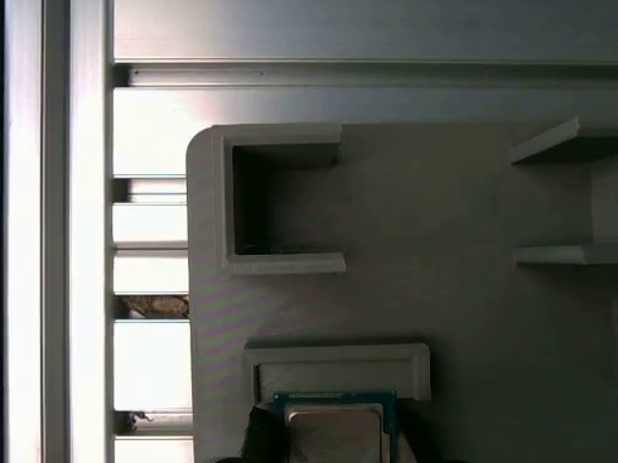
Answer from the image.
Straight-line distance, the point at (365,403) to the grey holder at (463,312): 0.04 meters.
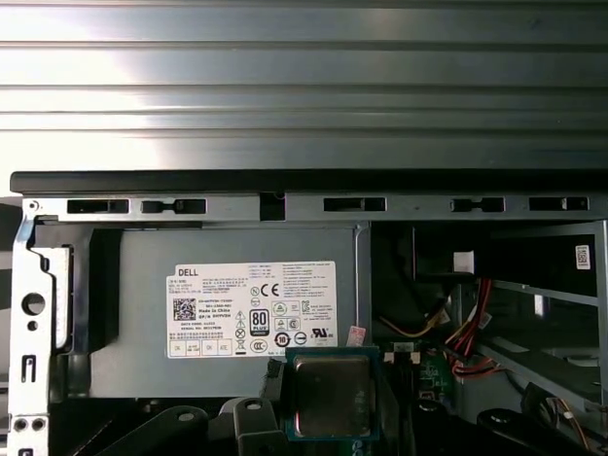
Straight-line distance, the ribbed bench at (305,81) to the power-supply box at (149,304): 0.24 meters.
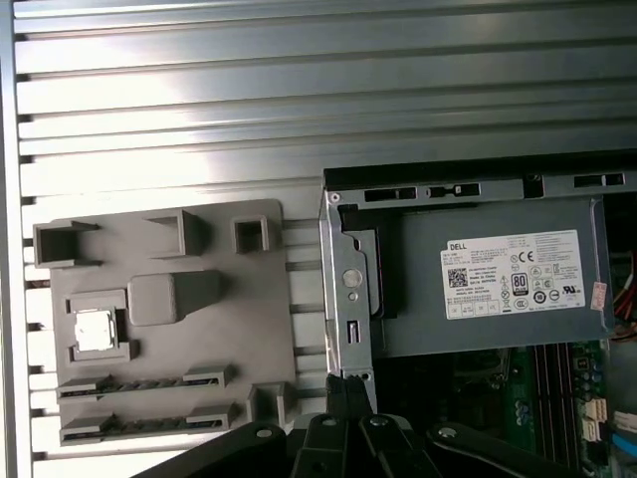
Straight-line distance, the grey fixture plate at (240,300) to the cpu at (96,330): 0.13 meters.
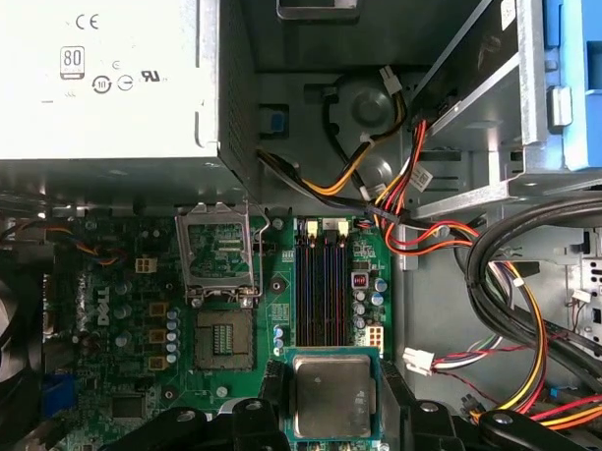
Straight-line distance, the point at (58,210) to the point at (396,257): 0.24 meters.
